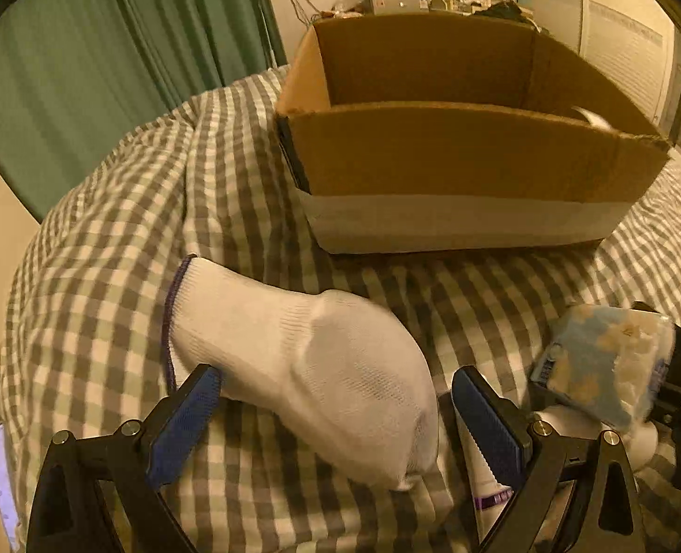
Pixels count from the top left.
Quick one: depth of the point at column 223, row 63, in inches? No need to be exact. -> 58 in
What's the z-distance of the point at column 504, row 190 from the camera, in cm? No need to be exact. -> 11 cm
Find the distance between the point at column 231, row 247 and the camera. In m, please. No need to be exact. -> 0.18 m
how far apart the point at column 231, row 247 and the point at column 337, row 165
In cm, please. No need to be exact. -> 11 cm
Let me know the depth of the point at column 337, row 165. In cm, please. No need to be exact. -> 11 cm
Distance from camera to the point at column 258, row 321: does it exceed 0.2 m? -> no
